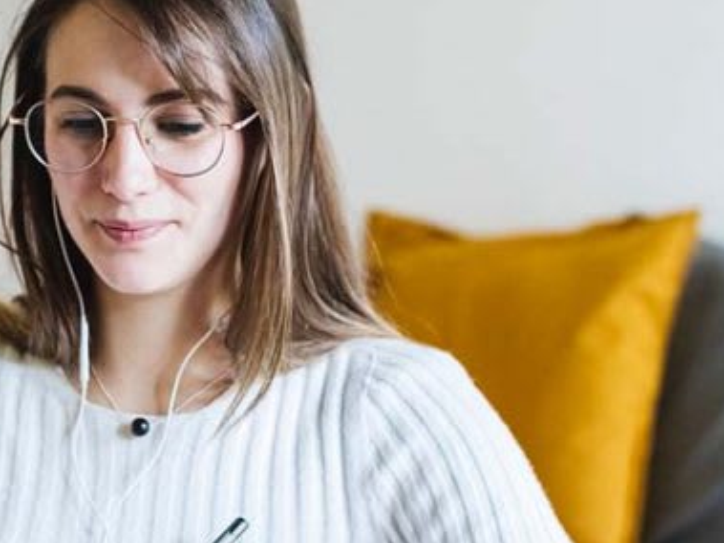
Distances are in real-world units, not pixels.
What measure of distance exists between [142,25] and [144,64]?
3cm

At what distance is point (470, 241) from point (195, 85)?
1314 mm

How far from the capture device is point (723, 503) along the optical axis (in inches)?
101

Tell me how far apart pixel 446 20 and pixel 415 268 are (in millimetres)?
405

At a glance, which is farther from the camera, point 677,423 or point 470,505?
point 677,423

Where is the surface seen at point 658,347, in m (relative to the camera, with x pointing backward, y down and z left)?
(-2.67, 0.09, -0.36)

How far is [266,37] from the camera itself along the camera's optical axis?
1.54m

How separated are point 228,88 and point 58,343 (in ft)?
0.84

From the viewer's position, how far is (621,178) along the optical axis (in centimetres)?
293

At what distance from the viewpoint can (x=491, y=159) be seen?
2.97 metres

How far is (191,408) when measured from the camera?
5.21ft

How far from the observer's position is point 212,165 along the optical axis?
153 centimetres

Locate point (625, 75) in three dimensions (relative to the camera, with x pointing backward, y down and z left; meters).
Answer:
(-2.92, -0.26, -0.35)

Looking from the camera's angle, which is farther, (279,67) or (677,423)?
(677,423)

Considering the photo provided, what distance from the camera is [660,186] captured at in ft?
9.58

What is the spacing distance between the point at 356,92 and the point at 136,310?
1423 millimetres

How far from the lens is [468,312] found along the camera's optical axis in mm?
2694

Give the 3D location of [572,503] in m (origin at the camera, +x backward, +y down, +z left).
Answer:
(-2.58, 0.28, -0.25)

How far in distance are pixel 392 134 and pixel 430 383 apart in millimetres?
1472

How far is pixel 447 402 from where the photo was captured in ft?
5.08
